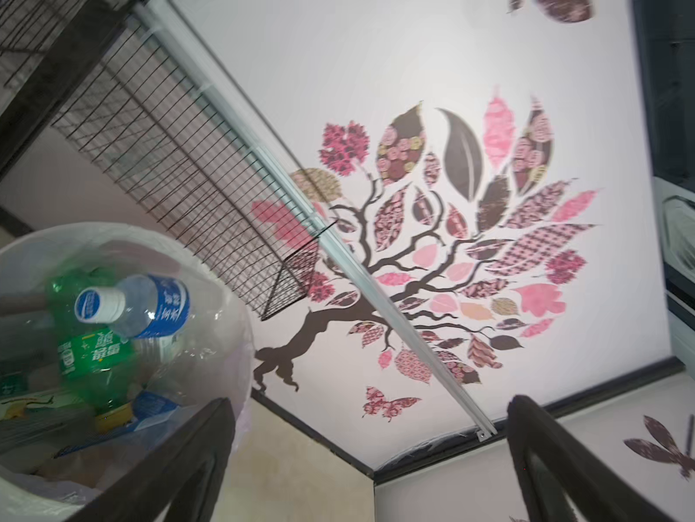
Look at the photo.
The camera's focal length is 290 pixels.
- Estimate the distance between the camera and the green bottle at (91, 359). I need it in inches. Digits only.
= 12.5
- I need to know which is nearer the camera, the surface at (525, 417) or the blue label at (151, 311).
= surface at (525, 417)
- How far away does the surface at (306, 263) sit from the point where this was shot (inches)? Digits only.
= 24.0
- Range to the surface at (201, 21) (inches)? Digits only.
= 15.2
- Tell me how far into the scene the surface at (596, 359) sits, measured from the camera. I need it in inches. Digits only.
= 29.2
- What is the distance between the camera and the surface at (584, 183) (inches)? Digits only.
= 19.2
